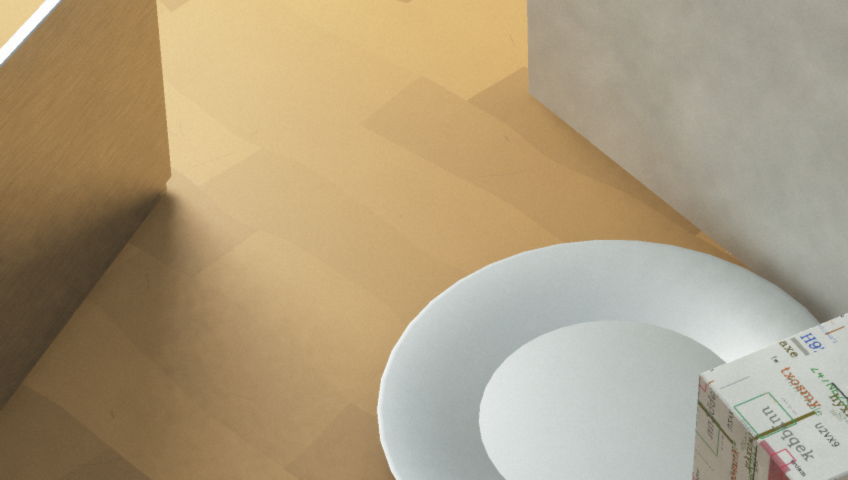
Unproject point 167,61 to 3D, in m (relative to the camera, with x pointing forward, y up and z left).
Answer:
(1.264, 0.125, 0.179)

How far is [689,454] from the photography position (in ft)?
3.17

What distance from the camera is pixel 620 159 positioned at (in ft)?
3.77

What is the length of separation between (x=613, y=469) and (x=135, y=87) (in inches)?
14.16

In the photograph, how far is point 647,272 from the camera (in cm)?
105.9

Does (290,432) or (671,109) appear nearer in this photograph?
(290,432)

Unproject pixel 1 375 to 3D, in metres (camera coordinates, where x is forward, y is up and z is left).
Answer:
(1.007, -0.075, 0.235)

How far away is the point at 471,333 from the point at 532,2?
24.6 cm

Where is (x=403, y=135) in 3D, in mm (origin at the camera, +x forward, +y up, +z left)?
(1188, 69, 13)

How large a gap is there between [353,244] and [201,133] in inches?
6.16

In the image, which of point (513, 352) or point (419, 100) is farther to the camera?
point (419, 100)

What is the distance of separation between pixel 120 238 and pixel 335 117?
18.0 cm

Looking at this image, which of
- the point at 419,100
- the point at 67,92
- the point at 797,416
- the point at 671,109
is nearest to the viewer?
the point at 797,416

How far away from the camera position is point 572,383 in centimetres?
100.8

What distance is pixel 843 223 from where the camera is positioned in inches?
38.48

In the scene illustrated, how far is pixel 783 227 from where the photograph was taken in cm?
102.7

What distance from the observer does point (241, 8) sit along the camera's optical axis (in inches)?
51.49

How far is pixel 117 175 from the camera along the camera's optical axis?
1.08 meters

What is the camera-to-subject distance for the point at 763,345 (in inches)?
39.88

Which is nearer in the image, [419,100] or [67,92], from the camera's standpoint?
[67,92]

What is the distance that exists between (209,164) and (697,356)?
352 mm

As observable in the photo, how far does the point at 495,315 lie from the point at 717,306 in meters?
0.13

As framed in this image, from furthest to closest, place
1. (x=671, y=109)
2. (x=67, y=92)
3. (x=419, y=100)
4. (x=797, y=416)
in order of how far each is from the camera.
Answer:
(x=419, y=100), (x=671, y=109), (x=67, y=92), (x=797, y=416)
